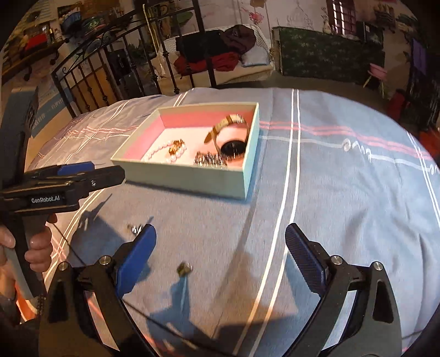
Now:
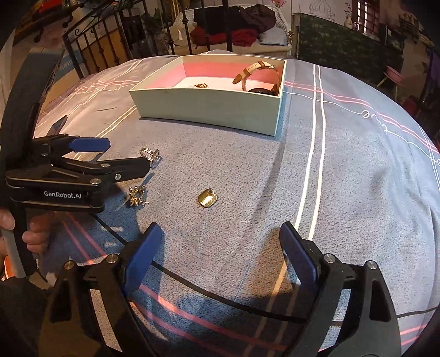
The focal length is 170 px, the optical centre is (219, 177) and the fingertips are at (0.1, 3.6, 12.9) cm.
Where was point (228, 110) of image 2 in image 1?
[198, 182]
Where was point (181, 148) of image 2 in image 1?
[161, 221]
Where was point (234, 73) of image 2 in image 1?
[209, 123]
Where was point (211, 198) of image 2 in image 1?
[187, 269]
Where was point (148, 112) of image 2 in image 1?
[131, 178]
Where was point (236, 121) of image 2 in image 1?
[208, 189]
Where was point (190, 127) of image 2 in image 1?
[168, 196]
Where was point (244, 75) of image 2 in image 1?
[213, 134]
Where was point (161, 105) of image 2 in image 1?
[139, 174]
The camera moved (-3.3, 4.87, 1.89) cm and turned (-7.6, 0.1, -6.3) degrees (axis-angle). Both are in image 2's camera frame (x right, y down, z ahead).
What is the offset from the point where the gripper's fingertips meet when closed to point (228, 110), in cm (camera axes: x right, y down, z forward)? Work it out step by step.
Match in image 1: (198, 182)
Lens distortion: too large to triangulate
Depth by eye ≈ 17.1 cm
Right of the camera ≈ 1.0 cm
Down from the camera ≈ -7.1 cm
Offset = (right, down, depth) - fingertips = (1.0, -7.1, 17.1) - (0.1, 3.6, 12.9) = (0.9, -10.7, 4.2) cm
Between the fingers? no
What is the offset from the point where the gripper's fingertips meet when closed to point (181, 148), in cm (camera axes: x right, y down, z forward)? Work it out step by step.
Match in image 1: (161, 221)
Lens distortion: too large to triangulate
Depth by eye ≈ 17.4 cm
Right of the camera ≈ -4.0 cm
Down from the camera ≈ -3.1 cm
Offset = (right, down, depth) - fingertips = (-4.0, -3.1, 17.4) - (0.1, 3.6, 12.9) = (-4.1, -6.7, 4.5) cm
Between the fingers? no
